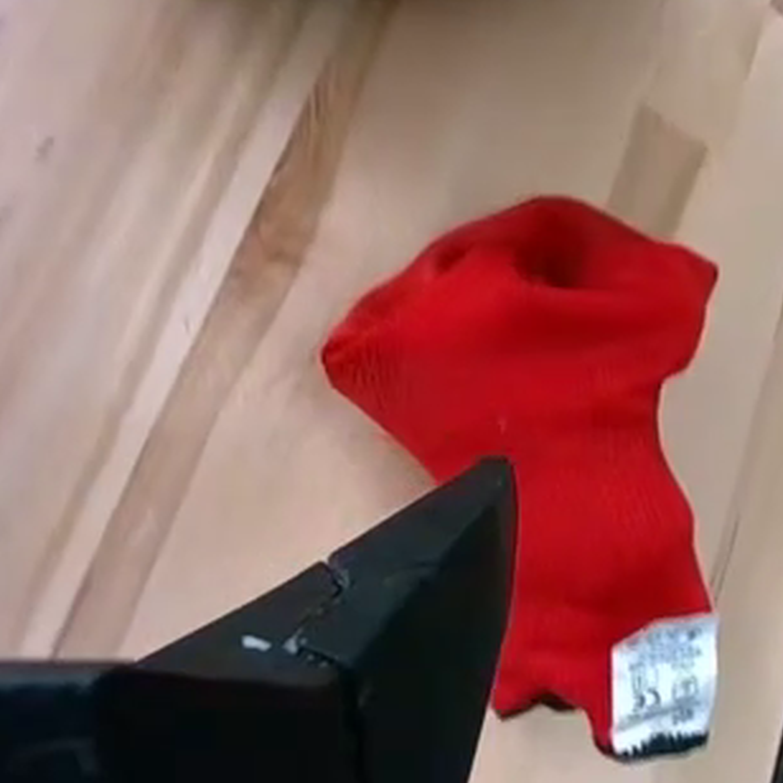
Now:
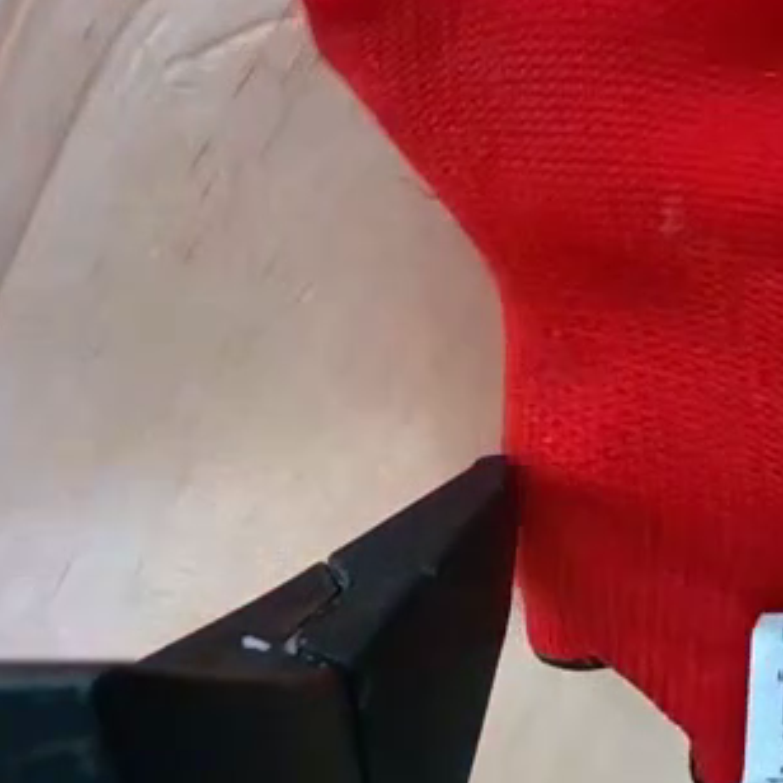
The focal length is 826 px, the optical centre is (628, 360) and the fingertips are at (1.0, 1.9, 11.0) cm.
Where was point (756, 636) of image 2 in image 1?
[614, 654]
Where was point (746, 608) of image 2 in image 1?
[605, 640]
